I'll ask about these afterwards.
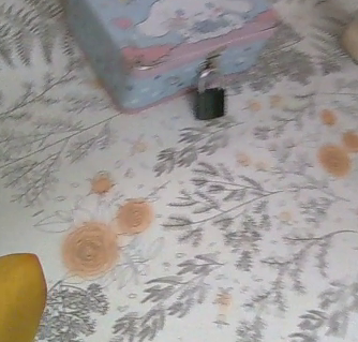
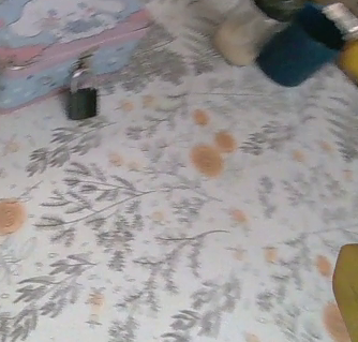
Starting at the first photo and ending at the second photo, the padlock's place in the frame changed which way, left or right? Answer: left
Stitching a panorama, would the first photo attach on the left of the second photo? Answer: yes
